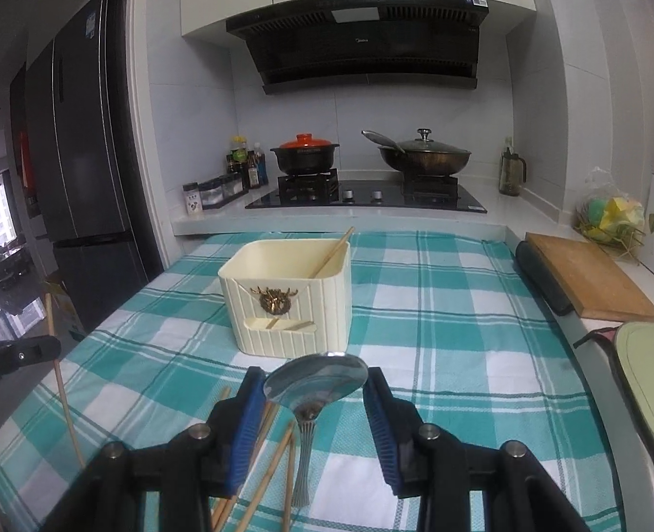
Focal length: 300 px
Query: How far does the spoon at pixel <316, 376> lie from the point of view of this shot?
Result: 10.5cm
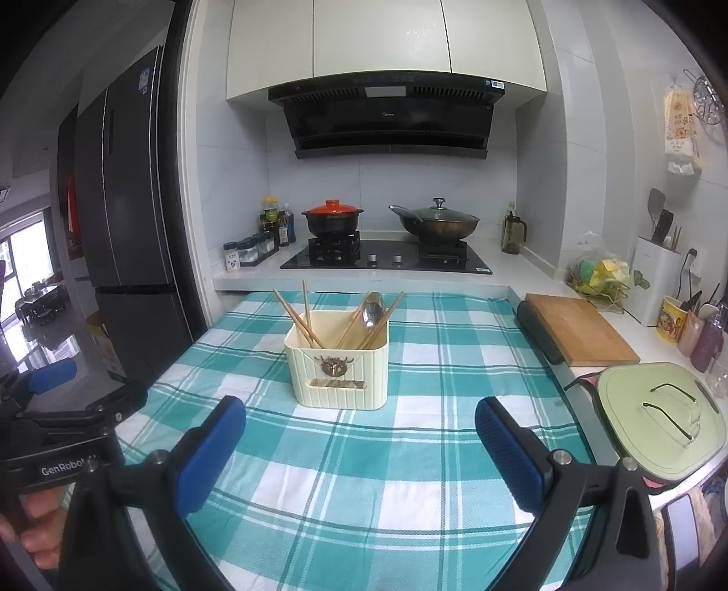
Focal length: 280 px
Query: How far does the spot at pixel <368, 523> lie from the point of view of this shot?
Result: 26.9cm
